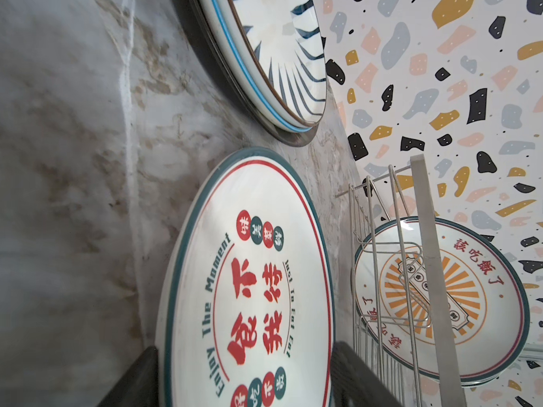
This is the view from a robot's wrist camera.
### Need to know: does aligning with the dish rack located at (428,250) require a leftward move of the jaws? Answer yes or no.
no

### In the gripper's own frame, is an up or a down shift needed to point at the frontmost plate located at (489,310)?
down

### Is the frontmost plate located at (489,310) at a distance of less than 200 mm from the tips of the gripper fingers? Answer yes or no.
no

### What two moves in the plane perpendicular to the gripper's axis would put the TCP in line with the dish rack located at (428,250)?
18 cm right, then 6 cm down

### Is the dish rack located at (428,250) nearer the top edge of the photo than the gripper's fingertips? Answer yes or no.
yes

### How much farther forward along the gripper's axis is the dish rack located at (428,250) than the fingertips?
15 cm

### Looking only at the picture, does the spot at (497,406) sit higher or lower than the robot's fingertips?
lower

